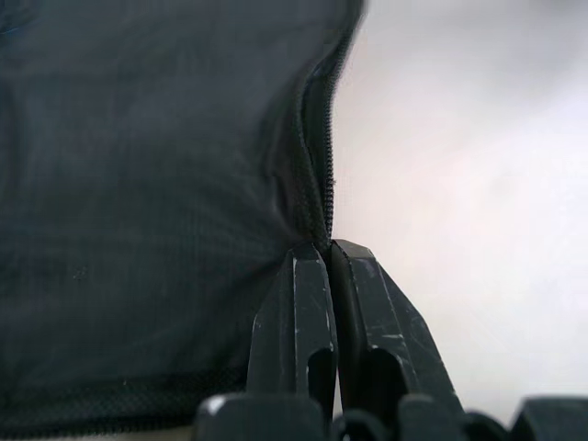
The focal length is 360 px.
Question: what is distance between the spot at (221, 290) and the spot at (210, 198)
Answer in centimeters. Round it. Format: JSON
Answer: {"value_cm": 3}

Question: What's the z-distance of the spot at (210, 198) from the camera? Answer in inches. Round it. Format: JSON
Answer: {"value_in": 5}

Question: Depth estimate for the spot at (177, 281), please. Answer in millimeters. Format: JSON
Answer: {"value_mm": 107}

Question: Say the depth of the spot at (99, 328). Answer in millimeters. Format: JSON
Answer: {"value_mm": 101}

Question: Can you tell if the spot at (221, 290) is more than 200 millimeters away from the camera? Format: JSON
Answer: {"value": false}

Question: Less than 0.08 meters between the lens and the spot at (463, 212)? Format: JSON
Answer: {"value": false}

